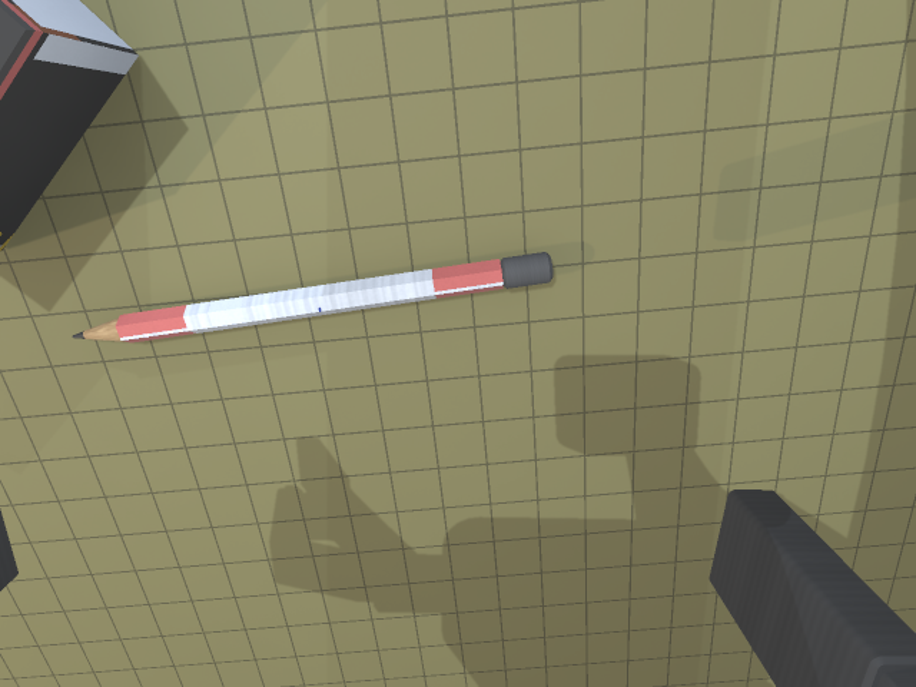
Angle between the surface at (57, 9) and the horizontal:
90 deg
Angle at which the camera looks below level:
68 deg
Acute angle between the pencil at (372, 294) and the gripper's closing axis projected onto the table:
10 deg
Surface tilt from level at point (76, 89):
90 deg
